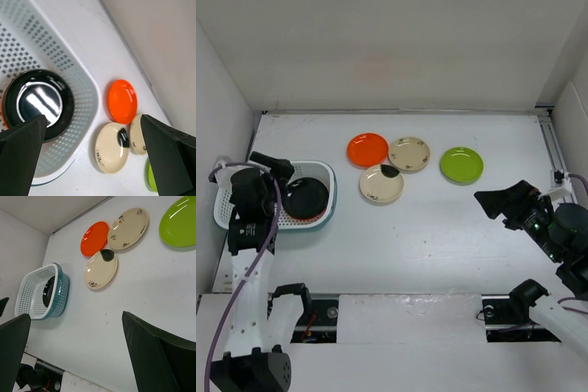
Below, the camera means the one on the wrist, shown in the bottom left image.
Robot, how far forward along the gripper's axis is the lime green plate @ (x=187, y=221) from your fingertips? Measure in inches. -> 12 inches
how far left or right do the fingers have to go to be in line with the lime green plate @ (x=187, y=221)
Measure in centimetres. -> right 27 centimetres
